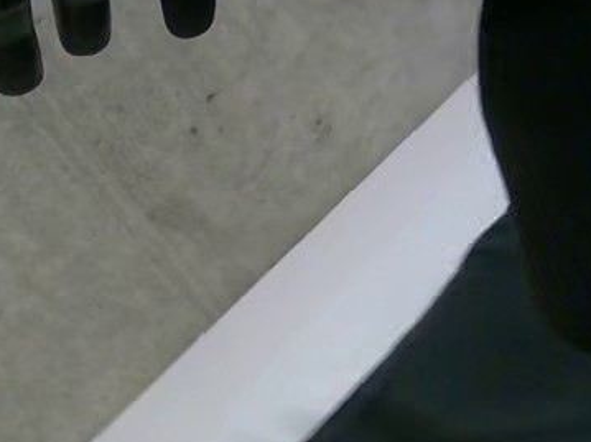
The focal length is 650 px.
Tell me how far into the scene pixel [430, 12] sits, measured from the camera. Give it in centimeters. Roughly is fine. The camera is 76cm from pixel [430, 12].
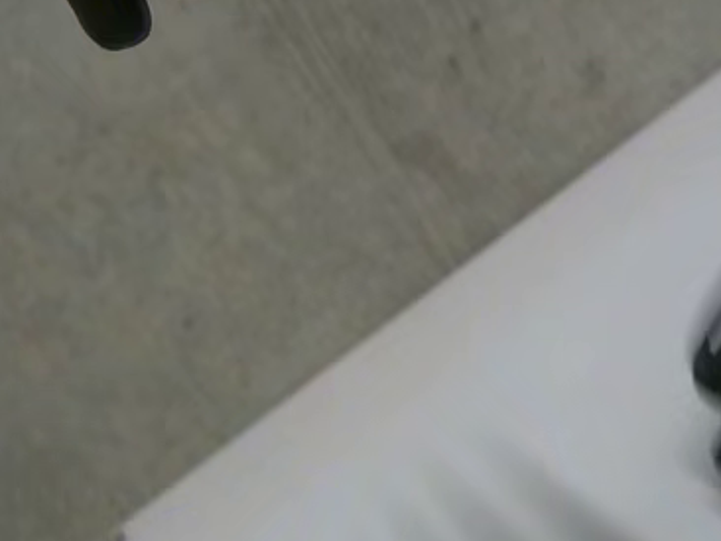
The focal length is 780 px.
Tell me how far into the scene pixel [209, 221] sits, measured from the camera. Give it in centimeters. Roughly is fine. The camera is 63cm from pixel [209, 221].
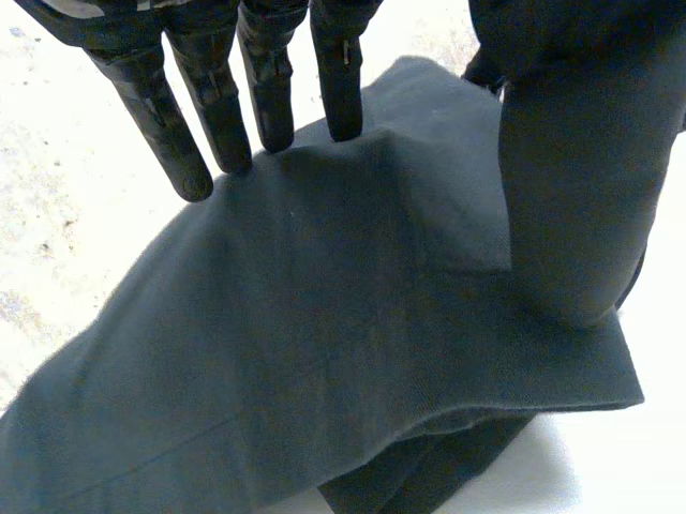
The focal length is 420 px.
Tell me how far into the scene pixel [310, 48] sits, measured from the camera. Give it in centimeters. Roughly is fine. The camera is 82cm from pixel [310, 48].
